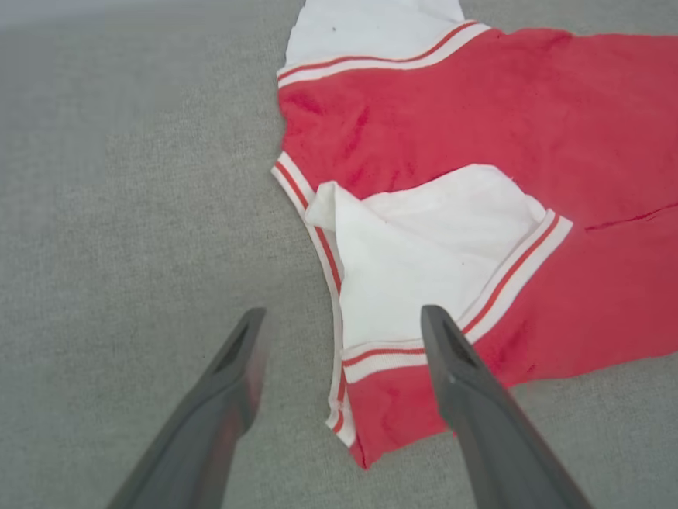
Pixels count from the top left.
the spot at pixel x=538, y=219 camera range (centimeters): 22.3
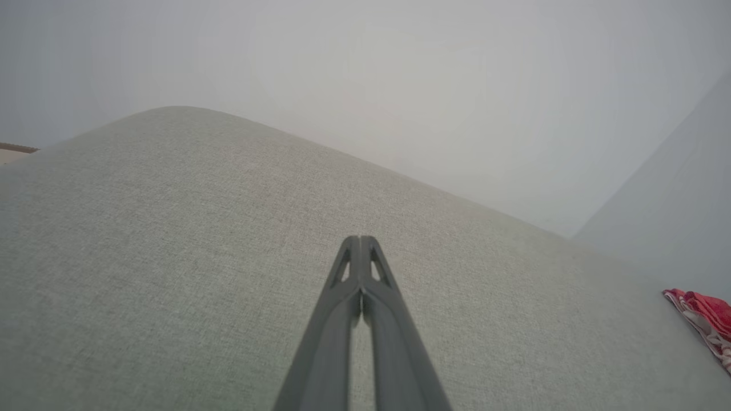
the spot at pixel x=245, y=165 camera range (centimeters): 31.6
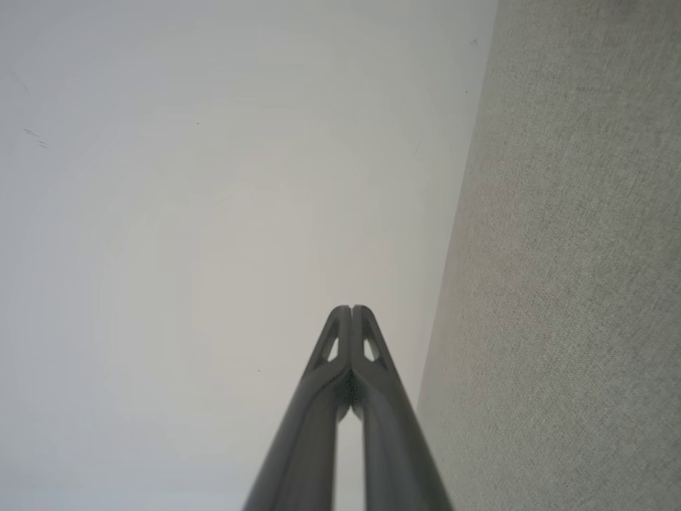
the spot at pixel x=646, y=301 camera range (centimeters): 14.1
